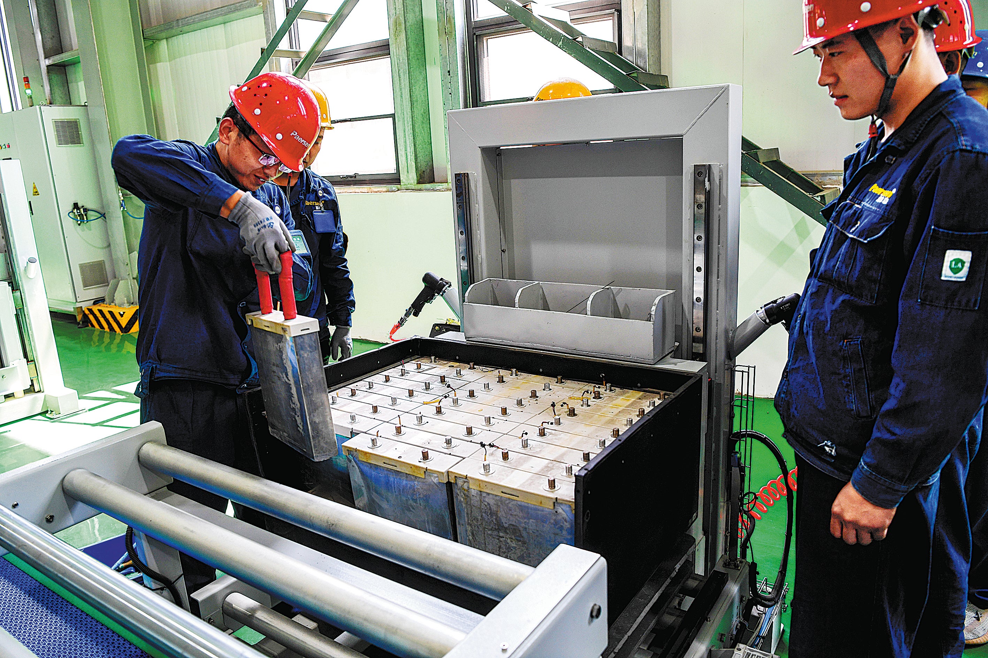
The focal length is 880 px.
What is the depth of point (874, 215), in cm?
186.3
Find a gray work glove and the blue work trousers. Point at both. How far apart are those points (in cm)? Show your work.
Gray work glove: pixel (261, 233), depth ≈ 210.4 cm
Blue work trousers: pixel (206, 438), depth ≈ 260.8 cm
Offset across the image ≈ 63.0 cm
Depth offset = 260.8 − 210.4 = 50.4 cm
Distance = √(offset across the image² + depth offset²) = √(63.0² + 50.4²) = 80.7 cm
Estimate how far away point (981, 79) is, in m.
2.224
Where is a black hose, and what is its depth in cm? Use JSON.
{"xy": [788, 530], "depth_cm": 261.4}
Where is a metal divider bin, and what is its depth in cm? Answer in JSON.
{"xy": [572, 318], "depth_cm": 236.5}
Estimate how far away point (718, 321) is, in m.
2.293
